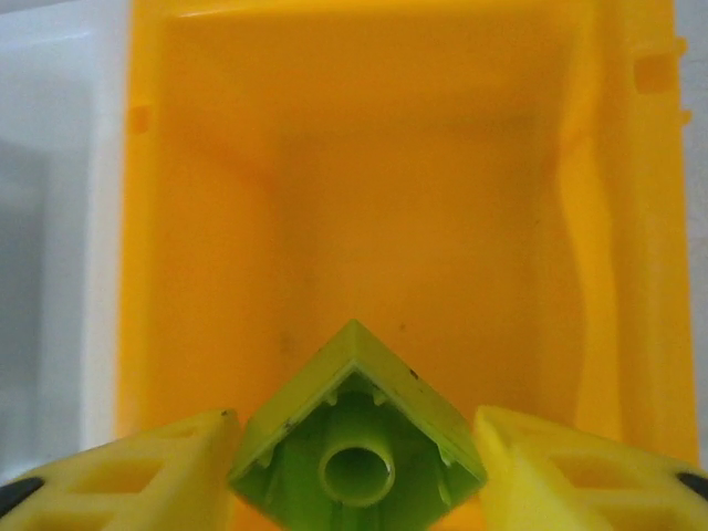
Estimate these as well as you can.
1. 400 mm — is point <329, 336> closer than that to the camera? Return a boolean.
True
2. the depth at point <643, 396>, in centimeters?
8.7 cm.
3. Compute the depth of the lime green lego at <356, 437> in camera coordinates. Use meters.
0.081 m.
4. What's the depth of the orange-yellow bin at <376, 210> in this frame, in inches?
6.7 in.
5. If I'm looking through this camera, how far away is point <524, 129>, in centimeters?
15.7 cm.
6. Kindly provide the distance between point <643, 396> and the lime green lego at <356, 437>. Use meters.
0.058 m.
